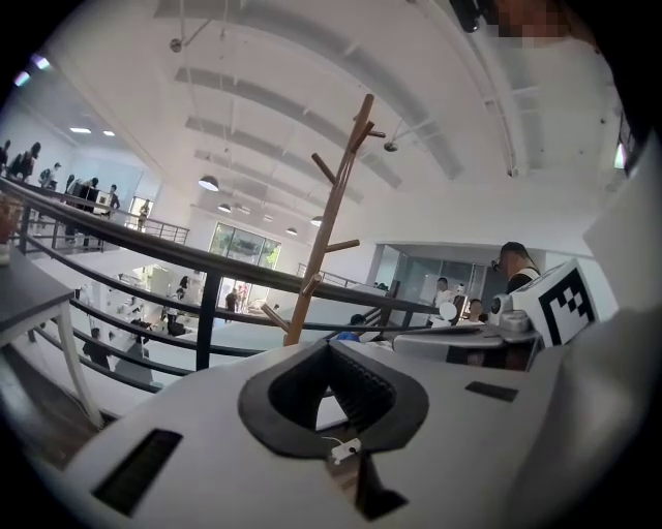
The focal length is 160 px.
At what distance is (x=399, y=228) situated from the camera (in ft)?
11.106

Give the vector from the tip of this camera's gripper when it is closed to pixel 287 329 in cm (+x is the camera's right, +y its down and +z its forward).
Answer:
(-10.7, 9.6, 23.0)

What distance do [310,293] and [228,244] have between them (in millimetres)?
6792

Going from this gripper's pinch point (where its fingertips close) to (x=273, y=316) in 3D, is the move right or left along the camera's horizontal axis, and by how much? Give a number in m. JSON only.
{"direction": "left", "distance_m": 0.136}

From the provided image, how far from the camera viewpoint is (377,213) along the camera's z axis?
4.061 m

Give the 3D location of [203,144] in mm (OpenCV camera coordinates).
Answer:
(-3478, -3337, 2925)

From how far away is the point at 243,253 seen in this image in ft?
19.607

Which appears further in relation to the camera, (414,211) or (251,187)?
(251,187)

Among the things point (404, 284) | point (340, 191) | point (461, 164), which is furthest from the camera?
point (404, 284)

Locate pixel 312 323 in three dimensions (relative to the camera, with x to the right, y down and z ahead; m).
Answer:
(-0.087, 0.308, 0.779)

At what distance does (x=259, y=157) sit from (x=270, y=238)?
3.363 meters

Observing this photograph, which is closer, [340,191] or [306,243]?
[340,191]

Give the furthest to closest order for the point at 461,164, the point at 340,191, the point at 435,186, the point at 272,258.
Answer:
1. the point at 272,258
2. the point at 435,186
3. the point at 461,164
4. the point at 340,191

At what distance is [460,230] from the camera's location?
87.91 inches

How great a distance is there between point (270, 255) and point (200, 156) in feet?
14.582

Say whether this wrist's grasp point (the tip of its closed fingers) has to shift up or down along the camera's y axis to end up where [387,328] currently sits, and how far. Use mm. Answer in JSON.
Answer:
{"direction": "down", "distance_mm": 436}

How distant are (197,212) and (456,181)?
26.583 feet

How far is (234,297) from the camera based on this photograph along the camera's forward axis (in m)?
5.833

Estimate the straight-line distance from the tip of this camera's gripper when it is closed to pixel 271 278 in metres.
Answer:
0.558

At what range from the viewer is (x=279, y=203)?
5782mm

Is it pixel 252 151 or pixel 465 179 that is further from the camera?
pixel 252 151

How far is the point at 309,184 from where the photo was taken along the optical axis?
4469 millimetres

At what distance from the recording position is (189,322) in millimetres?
3389

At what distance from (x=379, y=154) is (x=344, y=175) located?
3.293 m

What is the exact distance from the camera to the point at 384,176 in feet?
10.645

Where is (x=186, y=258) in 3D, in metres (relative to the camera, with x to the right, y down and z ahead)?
(-0.513, -0.022, 0.445)

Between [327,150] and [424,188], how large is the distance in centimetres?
234.7
